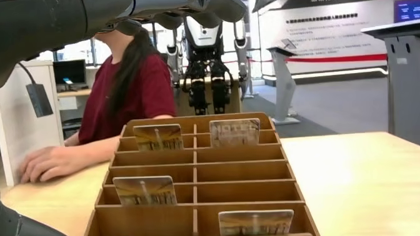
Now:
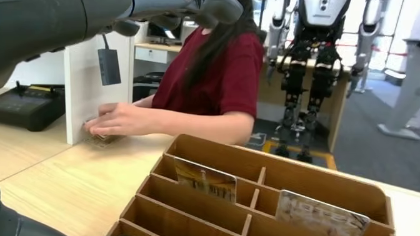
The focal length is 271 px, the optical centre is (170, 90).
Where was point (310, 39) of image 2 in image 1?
[202, 59]
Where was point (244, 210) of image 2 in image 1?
[190, 150]
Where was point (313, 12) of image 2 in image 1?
[198, 36]
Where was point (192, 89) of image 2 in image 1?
[117, 113]
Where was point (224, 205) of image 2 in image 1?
[176, 152]
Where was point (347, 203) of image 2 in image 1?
hidden
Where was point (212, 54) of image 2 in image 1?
[127, 77]
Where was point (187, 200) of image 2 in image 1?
[148, 162]
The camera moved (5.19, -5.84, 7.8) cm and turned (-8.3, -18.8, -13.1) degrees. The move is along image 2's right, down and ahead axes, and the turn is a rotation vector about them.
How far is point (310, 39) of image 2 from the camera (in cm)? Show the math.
In image 1: (202, 59)
Lens distortion: small
With the camera's turn undone = (202, 59) rotated by (8.3, 18.8, 13.1) degrees = (313, 33)
Parallax in y = 33 - 39 = -6 px, too small to triangulate
Estimated depth ≈ 190.1 cm
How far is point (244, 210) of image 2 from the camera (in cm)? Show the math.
In image 1: (190, 150)
Lens distortion: small
With the camera's turn undone = (190, 150) rotated by (8.3, 18.8, 13.1) degrees = (272, 126)
Parallax in y = 126 - 210 = -84 px
Pixels from centre = 126 - 90 = 36 px
Depth = (focal length · move down - pixels from centre · move ahead) / parallax = (271 · (-5.84) - 36 · 7.8) / (-84) = (-1582.64 - 280.8) / (-84) = -1863.44 / (-84) = 22.2 cm
